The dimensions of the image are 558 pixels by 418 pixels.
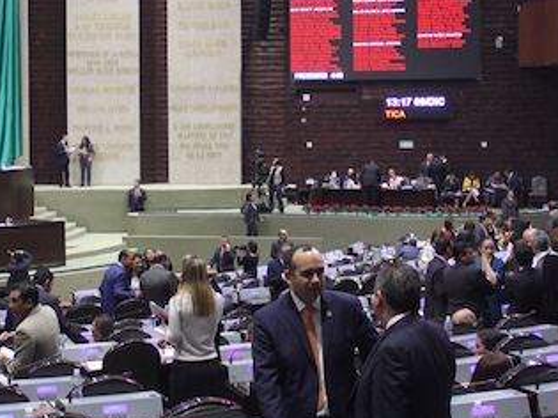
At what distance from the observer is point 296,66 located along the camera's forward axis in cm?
2235

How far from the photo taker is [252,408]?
231 inches

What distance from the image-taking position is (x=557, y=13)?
20.7 meters

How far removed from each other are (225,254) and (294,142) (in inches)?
279

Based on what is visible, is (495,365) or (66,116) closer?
(495,365)

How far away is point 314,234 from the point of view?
794 inches

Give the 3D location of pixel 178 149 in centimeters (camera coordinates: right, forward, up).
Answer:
(-209, 2268, 123)

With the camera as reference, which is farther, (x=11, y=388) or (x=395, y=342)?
(x=11, y=388)

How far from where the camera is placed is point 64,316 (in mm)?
9935

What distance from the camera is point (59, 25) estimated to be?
22455 mm

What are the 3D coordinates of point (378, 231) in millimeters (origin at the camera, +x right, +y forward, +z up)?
(1740, 19776, -383)

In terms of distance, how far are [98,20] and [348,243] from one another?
7.08 m

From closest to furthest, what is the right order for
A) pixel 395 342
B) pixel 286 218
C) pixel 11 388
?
pixel 395 342 < pixel 11 388 < pixel 286 218

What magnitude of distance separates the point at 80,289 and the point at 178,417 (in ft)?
41.1

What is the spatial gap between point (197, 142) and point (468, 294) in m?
14.3

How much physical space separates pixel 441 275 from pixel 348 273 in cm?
409

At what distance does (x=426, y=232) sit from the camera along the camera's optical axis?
19.4 meters

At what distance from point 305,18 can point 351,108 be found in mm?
2054

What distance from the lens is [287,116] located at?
22.6 m

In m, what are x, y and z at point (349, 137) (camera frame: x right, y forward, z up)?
(1.43, 22.55, 1.46)

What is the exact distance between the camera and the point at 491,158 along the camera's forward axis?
73.6 ft

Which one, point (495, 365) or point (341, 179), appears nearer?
point (495, 365)

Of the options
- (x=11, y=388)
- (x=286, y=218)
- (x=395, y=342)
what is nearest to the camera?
(x=395, y=342)
